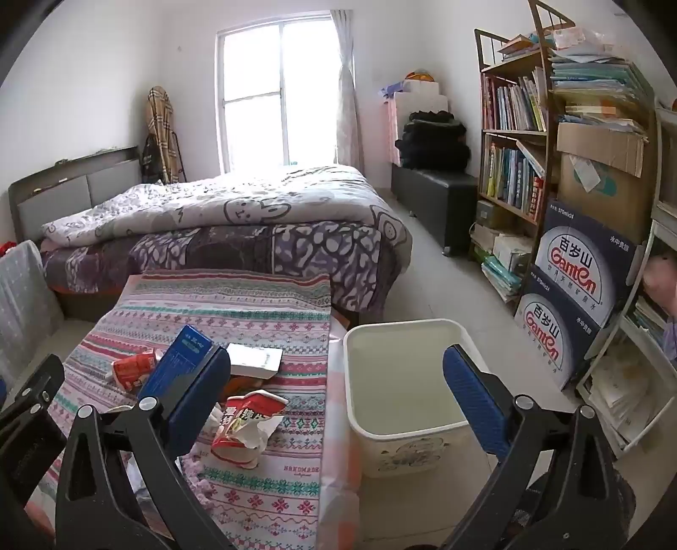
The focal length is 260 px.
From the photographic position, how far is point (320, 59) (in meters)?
1.965

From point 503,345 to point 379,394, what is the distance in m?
0.509

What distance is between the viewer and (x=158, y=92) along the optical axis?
1724mm

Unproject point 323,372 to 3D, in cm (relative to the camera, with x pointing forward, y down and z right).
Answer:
(36.7, 14.2, -2.2)

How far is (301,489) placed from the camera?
21.3 cm

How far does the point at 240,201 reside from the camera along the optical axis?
2.372 ft

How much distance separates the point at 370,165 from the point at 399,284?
177.3cm

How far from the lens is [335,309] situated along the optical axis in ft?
2.207

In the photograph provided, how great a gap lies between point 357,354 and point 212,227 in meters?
0.563

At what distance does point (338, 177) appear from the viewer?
126.2cm

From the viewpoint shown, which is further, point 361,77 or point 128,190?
point 361,77

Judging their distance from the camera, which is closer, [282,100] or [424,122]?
[424,122]

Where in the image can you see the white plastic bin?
(360,419)

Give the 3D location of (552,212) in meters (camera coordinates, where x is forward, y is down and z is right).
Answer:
(0.582, -0.198, 0.657)

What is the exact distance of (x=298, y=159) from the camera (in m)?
2.511

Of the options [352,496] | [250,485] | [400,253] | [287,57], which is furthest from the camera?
[287,57]

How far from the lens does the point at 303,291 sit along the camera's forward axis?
1.976 feet

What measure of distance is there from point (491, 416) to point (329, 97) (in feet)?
9.212
